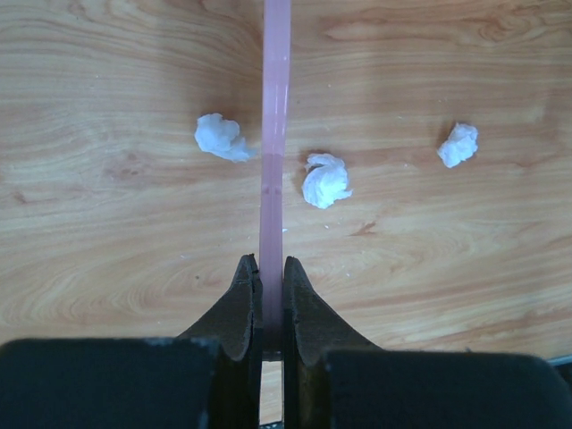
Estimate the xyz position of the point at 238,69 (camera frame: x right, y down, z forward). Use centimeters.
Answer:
(-3.2, -9.8, 26.0)

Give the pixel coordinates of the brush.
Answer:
(274,134)

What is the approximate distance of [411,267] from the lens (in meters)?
0.36

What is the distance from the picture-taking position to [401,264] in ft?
1.17

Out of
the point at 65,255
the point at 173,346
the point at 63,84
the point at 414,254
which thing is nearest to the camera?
the point at 173,346

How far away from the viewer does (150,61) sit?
0.24 meters

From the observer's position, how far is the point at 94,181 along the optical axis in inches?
10.30

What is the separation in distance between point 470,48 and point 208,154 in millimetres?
216

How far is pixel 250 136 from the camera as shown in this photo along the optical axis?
0.902 feet

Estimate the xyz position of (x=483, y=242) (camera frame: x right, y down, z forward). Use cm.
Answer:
(19.0, 2.7, 37.4)

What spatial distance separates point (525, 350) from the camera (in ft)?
1.48

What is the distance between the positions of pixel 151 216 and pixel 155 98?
8.4 cm

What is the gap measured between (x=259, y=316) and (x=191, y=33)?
21.7 cm

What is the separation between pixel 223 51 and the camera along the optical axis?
254 mm

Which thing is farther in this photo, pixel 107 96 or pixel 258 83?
pixel 258 83

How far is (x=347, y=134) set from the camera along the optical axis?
0.977 ft

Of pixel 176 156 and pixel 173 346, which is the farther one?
pixel 176 156

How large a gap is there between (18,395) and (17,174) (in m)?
0.27
